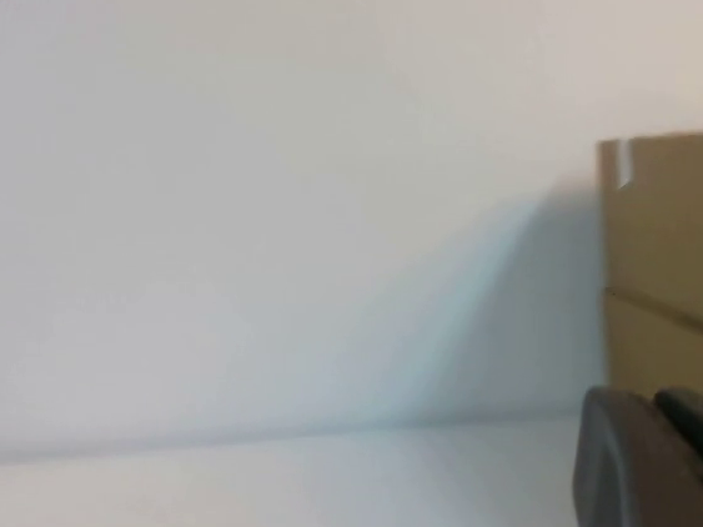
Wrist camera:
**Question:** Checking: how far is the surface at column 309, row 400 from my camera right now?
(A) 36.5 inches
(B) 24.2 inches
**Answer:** B

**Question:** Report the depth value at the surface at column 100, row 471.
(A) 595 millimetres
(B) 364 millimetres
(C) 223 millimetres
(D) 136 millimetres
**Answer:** A

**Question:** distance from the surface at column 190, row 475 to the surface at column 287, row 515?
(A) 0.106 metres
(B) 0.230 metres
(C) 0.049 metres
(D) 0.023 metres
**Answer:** A

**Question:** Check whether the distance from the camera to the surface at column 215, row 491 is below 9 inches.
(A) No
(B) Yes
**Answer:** A

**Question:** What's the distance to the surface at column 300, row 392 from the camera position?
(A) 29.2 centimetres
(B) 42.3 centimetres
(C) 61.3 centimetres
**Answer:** C

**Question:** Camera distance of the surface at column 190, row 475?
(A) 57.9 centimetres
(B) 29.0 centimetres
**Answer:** A

